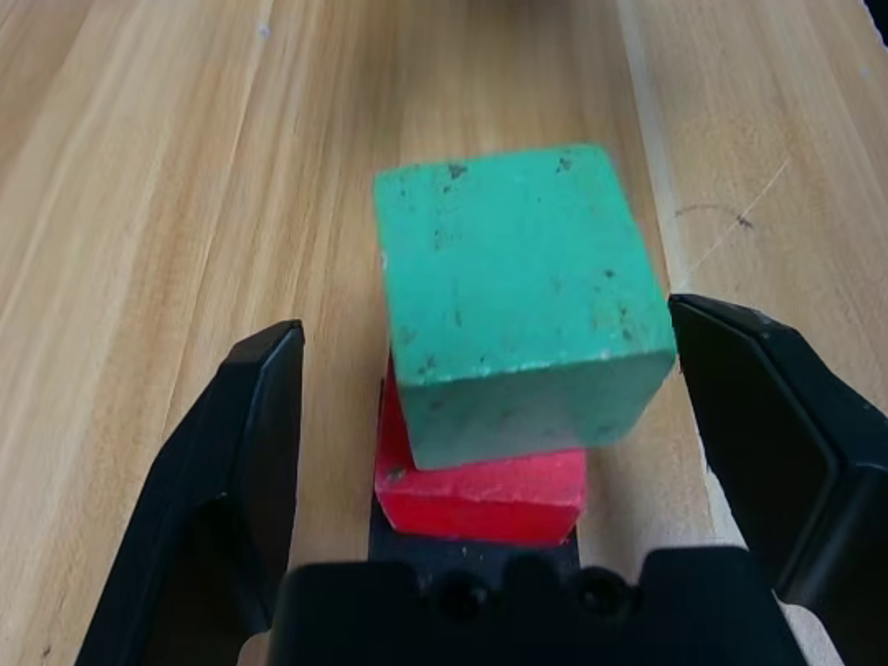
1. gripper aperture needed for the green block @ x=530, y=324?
Around 4 centimetres
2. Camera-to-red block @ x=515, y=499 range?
Around 12 centimetres
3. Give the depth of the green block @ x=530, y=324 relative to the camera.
Around 9 centimetres
